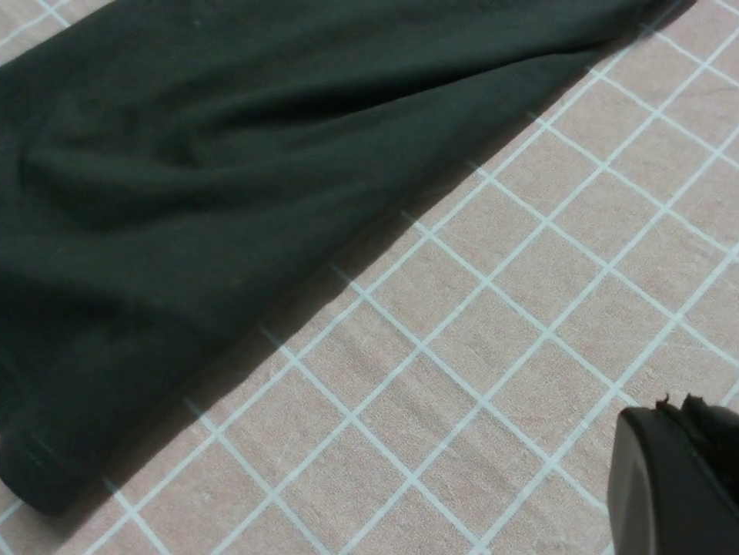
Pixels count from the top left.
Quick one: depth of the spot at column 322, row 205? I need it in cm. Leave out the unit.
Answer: 34
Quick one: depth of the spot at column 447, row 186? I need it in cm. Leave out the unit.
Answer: 38
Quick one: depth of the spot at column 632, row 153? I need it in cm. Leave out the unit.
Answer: 38
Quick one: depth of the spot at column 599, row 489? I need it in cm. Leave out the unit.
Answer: 30
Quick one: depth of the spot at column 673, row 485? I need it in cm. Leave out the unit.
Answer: 9
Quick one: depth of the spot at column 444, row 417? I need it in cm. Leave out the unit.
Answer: 32
